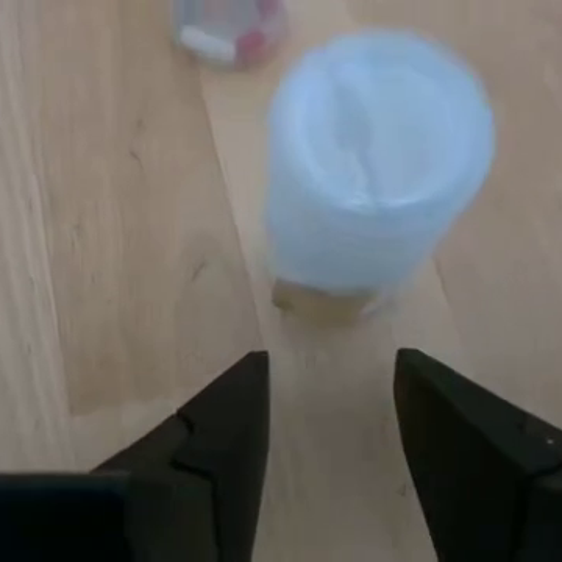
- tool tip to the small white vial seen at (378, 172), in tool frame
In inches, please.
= 0 to the right; 2 up; 1 back
